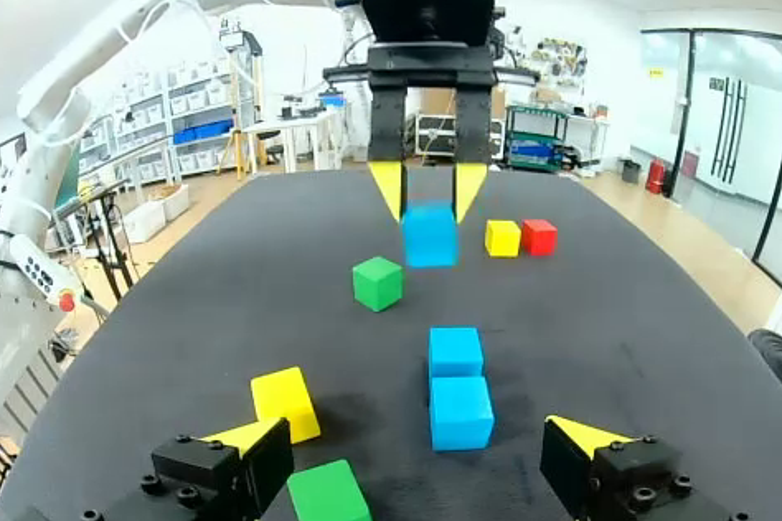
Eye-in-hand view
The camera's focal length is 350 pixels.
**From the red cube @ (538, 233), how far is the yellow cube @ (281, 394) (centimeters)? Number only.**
30.0

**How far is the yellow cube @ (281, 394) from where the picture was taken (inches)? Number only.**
6.6

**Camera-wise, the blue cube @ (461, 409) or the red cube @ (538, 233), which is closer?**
blue cube

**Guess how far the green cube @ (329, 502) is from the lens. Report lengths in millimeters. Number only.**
123

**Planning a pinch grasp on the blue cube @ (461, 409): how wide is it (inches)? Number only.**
1.2

